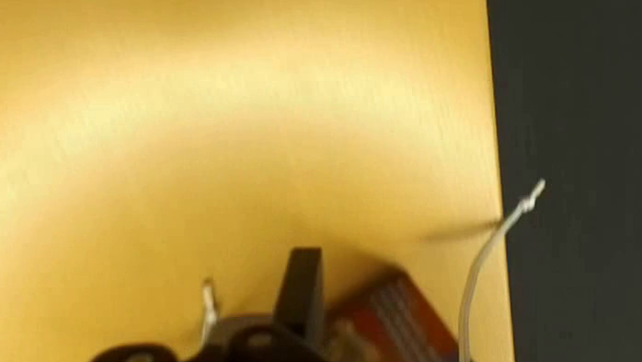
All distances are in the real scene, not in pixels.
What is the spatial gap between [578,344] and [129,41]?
162.8cm

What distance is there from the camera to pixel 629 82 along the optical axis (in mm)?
1516

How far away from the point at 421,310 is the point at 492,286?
0.220 feet

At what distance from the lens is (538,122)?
4.940 feet

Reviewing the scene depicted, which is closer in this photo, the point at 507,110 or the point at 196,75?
the point at 196,75

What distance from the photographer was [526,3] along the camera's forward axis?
1404 millimetres

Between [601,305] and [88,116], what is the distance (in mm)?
1596

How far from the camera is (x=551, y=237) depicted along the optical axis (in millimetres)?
1618

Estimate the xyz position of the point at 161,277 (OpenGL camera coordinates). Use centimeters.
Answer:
(-11.2, -6.8, -48.9)

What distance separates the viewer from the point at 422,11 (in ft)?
1.495

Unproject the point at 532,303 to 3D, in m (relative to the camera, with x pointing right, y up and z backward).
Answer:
(0.537, -0.311, -1.675)

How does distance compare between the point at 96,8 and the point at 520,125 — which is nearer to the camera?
the point at 96,8

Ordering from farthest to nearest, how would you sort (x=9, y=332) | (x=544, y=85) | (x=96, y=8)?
(x=544, y=85) > (x=9, y=332) > (x=96, y=8)

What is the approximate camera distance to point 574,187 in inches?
62.35

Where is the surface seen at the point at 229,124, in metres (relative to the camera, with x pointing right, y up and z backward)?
(-0.061, 0.038, -0.460)

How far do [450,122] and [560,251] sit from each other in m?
1.276

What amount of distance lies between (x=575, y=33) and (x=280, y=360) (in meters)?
1.498

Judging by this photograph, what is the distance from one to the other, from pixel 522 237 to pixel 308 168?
4.060 ft

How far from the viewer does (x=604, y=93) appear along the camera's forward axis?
151.3 centimetres

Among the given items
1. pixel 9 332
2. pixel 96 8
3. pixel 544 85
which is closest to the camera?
pixel 96 8

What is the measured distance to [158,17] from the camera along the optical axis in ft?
1.410

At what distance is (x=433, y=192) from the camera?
503mm
